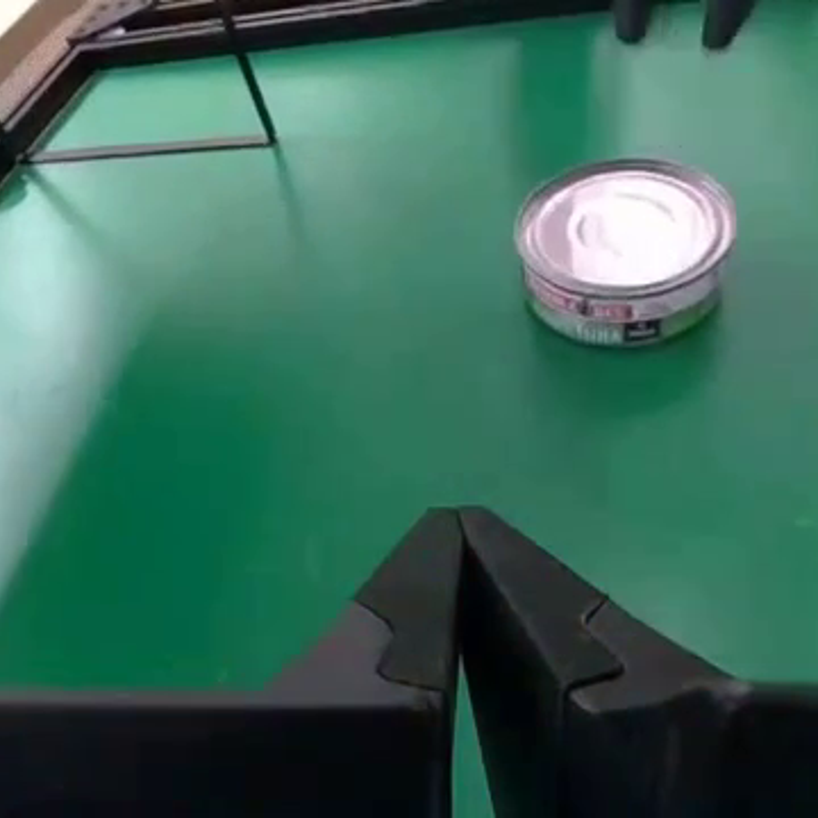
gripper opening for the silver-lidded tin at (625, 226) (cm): 8.0
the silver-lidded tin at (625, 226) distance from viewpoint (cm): 30.2
